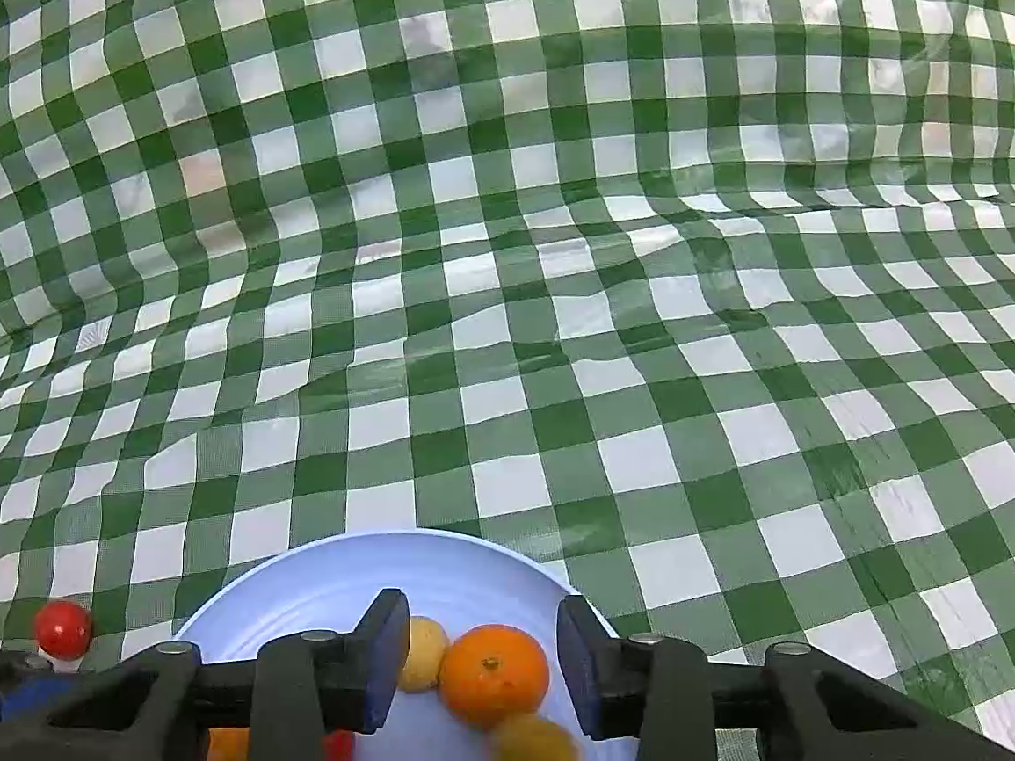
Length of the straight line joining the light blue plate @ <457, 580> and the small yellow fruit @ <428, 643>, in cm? 3 centimeters
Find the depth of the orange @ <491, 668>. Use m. 0.21 meters
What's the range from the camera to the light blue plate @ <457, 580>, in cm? 25 centimeters
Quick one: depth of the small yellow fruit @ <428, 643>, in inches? 9 inches
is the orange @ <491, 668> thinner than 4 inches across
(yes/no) Yes
